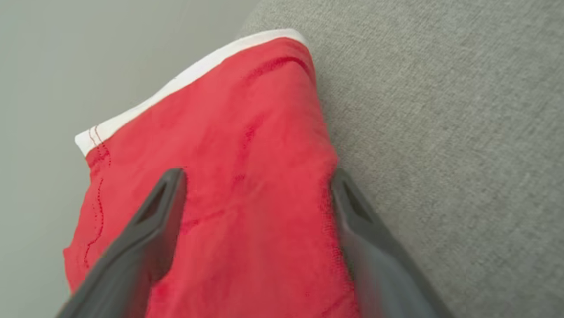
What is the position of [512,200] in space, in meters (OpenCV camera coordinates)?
(0.064, 0.011, 0.103)

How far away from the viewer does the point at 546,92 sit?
0.11 meters

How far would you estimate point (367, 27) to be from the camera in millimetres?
155

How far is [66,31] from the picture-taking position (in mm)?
426

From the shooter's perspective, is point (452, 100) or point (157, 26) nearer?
point (452, 100)

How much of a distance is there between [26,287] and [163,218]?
0.73 metres

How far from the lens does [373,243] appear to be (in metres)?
0.08

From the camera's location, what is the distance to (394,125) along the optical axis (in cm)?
13.1

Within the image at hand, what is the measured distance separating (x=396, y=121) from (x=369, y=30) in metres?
0.05

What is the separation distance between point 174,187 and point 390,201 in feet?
0.24

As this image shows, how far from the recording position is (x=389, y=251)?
0.08m

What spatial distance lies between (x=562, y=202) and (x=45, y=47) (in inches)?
20.80

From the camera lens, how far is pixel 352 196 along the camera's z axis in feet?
0.32

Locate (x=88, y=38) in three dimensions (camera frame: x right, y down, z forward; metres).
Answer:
(-0.267, -0.167, 0.448)

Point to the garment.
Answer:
(228,109)

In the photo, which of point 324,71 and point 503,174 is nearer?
point 503,174

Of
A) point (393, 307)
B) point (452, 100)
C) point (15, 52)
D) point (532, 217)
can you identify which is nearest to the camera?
point (393, 307)

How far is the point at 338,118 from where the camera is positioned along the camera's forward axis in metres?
0.15
